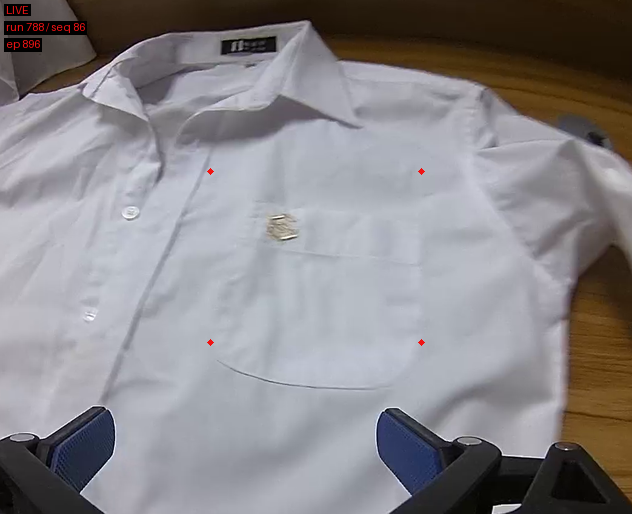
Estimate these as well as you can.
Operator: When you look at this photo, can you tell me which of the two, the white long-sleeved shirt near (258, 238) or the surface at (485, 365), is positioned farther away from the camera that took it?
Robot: the white long-sleeved shirt near (258, 238)
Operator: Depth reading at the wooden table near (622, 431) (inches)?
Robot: 8.2 inches
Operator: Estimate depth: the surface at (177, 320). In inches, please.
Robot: 9.9 inches
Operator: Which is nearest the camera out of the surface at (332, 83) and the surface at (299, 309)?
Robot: the surface at (299, 309)
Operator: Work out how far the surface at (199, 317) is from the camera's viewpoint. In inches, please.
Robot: 9.9 inches
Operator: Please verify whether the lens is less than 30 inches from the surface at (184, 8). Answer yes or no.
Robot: yes
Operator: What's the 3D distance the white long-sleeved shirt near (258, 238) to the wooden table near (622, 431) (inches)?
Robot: 10.2 inches
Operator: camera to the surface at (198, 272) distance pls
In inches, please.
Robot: 10.6 inches
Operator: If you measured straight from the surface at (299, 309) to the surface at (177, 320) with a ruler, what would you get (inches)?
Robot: 2.8 inches
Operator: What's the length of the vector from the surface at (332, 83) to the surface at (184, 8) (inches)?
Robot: 7.2 inches
